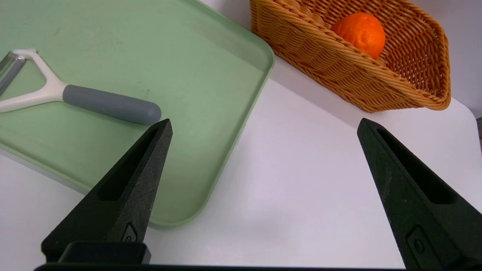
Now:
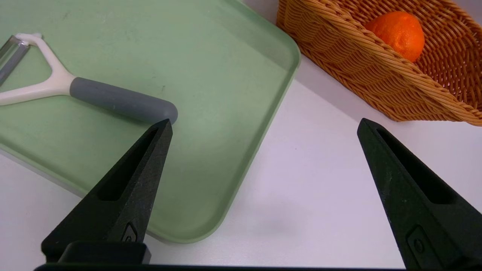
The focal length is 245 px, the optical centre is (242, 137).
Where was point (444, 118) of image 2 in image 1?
[408, 105]
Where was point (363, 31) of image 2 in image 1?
[325, 31]
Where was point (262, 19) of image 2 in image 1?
[238, 26]
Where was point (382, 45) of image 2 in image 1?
[342, 42]
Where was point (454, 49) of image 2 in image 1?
[417, 44]
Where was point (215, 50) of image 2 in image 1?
[195, 56]
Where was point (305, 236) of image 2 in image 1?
[284, 219]
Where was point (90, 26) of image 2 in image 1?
[80, 40]
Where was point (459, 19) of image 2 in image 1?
[418, 16]
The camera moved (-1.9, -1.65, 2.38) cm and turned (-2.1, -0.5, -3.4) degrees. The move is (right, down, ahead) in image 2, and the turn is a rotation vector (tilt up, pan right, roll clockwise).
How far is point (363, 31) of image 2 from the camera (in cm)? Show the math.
Same point in image 1: (325, 31)
Lens distortion: small
Corrected for the turn = (325, 31) rotated by (2.1, 0.5, 3.4) degrees = (335, 25)
Parallax in x = 335 - 363 = -28 px
Pixels from centre = 335 - 242 = 93 px
Depth = (focal length * move right - pixels from centre * move ahead) / parallax = (245 * (-1.9) - 93 * 2.38) / (-28) = (-465.5 - 221.34) / (-28) = -686.84 / (-28) = 24.5 cm
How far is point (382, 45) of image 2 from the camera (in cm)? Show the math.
Same point in image 1: (342, 42)
Lens distortion: small
Corrected for the turn = (342, 42) rotated by (2.1, 0.5, 3.4) degrees = (352, 37)
Parallax in x = 352 - 382 = -30 px
Pixels from centre = 352 - 242 = 110 px
Depth = (focal length * move right - pixels from centre * move ahead) / parallax = (245 * (-1.9) - 110 * 2.38) / (-30) = (-465.5 - 261.8) / (-30) = -727.3 / (-30) = 24.2 cm
